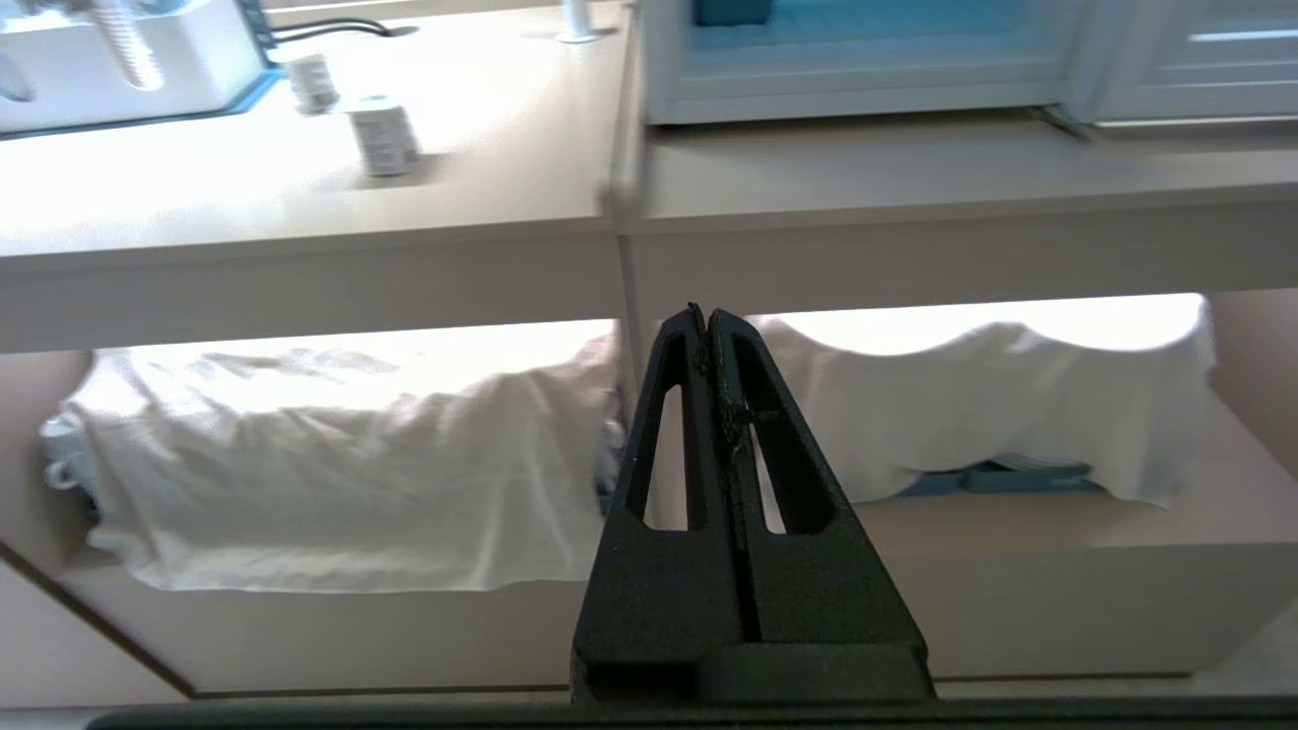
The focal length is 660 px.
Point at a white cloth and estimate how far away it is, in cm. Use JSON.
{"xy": [353, 462], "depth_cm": 84.0}
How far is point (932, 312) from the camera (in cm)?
76.8
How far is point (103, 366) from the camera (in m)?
0.908
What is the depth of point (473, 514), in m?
0.840
